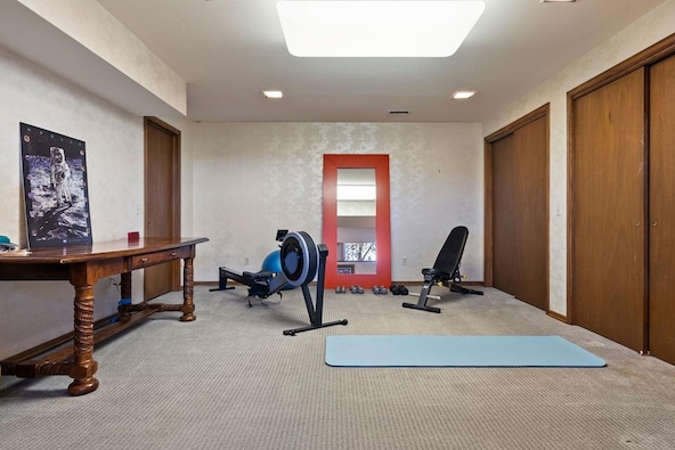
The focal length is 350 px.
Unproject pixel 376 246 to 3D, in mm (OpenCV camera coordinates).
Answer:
(609, 335, 5354)

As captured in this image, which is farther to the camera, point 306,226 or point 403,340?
point 306,226

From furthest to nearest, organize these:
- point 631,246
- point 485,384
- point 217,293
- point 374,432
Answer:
point 217,293
point 631,246
point 485,384
point 374,432

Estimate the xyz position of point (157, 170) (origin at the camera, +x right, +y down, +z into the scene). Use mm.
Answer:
(-2352, -717, 4524)

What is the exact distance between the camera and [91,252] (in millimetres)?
2097

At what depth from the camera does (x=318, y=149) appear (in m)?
5.44

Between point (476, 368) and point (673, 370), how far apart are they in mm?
1295

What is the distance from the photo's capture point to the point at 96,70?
2670mm

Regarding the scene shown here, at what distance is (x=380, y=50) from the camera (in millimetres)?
3079

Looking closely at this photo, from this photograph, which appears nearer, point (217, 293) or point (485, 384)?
point (485, 384)

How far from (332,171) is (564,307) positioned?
136 inches

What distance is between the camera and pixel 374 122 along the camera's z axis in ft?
17.8

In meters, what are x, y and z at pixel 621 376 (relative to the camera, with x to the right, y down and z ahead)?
(1.83, 0.98, 2.23)

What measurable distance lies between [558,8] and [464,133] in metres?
3.05

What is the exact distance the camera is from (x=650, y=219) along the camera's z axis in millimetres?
2601

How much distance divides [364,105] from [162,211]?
3064 mm

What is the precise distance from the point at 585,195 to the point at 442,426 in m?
2.69

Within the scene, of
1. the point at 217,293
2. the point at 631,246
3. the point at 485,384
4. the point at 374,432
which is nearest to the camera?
the point at 374,432

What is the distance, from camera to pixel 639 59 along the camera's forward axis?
2628 millimetres

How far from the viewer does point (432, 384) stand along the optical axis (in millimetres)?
2123

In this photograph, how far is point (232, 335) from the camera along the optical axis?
3.07m

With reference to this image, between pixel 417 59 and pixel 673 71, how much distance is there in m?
1.85

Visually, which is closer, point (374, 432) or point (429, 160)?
point (374, 432)
